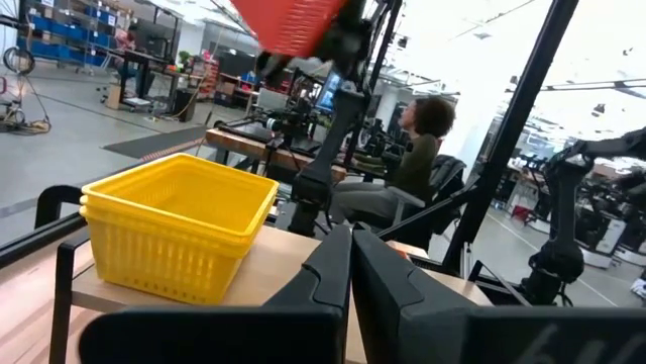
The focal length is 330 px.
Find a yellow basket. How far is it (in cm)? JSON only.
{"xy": [169, 242], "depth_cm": 21.9}
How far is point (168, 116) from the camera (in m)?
5.389
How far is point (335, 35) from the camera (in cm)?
43.6
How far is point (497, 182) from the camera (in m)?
0.718
